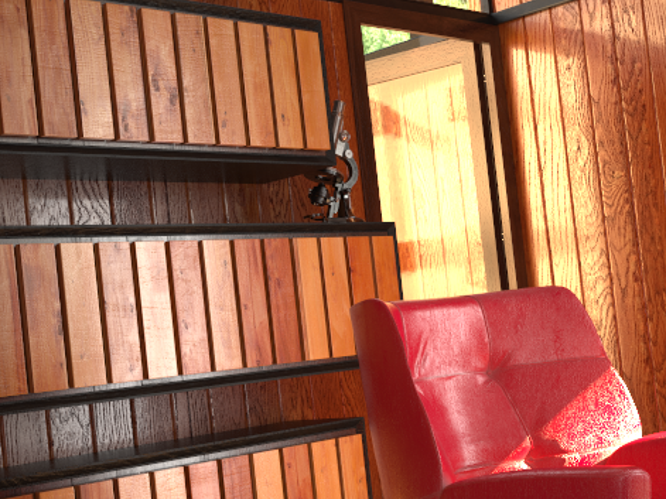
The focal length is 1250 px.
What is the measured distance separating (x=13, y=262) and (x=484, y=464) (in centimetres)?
105

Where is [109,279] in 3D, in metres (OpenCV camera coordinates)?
(-0.49, 0.07, 2.78)

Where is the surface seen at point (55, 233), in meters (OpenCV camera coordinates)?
(-0.59, -0.03, 2.74)

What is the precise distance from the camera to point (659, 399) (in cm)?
391

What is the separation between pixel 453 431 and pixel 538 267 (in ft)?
6.49

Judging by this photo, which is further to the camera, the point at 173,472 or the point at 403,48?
the point at 403,48

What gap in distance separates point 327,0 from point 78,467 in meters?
1.74

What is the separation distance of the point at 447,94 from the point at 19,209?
1880mm

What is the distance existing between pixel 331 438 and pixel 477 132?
1566 mm

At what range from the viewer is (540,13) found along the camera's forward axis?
4227mm

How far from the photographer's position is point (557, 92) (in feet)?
13.7

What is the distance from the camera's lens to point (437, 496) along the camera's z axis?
2.02m

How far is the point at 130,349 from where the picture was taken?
2.80m

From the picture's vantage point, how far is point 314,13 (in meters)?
3.77

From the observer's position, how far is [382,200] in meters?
4.61

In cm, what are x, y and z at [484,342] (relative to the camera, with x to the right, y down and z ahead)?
(30, 18, 246)

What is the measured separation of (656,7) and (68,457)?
225 centimetres

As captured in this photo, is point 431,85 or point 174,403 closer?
point 174,403

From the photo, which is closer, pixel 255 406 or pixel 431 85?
pixel 255 406

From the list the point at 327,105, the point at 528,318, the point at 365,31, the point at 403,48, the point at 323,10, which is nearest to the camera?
the point at 528,318

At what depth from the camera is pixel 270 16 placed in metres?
3.24

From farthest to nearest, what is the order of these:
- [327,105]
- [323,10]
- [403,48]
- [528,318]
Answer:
[403,48], [323,10], [327,105], [528,318]

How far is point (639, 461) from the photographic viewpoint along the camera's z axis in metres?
2.31
